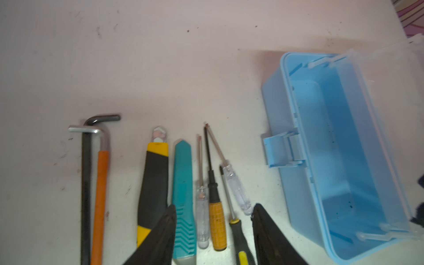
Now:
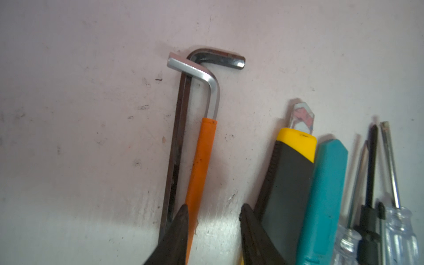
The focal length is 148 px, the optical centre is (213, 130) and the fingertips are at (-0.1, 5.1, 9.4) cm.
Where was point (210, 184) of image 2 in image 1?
[112, 187]
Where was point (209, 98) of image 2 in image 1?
[101, 140]
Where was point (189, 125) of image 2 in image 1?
[94, 158]
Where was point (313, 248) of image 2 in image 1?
[176, 202]
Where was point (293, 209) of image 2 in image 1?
[159, 184]
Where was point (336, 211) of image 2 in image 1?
[189, 178]
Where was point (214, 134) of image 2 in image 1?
[108, 158]
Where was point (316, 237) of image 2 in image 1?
[178, 195]
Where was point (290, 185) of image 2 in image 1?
[155, 171]
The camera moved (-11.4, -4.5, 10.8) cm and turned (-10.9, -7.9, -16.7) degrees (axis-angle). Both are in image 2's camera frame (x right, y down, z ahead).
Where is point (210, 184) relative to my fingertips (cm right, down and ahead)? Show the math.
Match in image 1: (112, 187)
Lens distortion: small
Without the rotation = (112, 187) rotated by (10.9, 7.9, 16.7) degrees = (135, 129)
Parallax in x = 135 - 210 = -75 px
Pixels from centre = 135 - 213 = -78 px
Depth = (focal length * move right - pixels from centre * move ahead) / parallax = (148 * (-11.4) - (-78) * 10.8) / (-75) = (-1687.2 - (-842.4)) / (-75) = -844.8 / (-75) = 11.3 cm
Right of the camera: about -0.2 cm
Down from the camera: about 3.8 cm
From the fingertips = (right, down, depth) - fingertips = (-0.2, 3.8, 11.3) - (-0.1, 5.1, 9.4) = (-0.1, -1.3, 1.9) cm
Between the fingers? no
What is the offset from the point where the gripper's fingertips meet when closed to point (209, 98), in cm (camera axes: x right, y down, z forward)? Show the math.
Match in image 1: (101, 140)
Lens distortion: small
Without the rotation = (101, 140) rotated by (10.9, 7.9, 16.7) degrees = (133, 85)
Parallax in x = 133 - 209 = -76 px
Pixels from centre = 133 - 213 = -80 px
Depth = (focal length * move right - pixels from centre * move ahead) / parallax = (148 * (-11.4) - (-80) * 10.8) / (-76) = (-1687.2 - (-864)) / (-76) = -823.2 / (-76) = 10.8 cm
Right of the camera: about -0.3 cm
Down from the camera: about -2.2 cm
From the fingertips = (right, down, depth) - fingertips = (-0.3, -2.2, 10.8) - (-0.1, 5.1, 9.4) = (-0.2, -7.3, 1.4) cm
Between the fingers? no
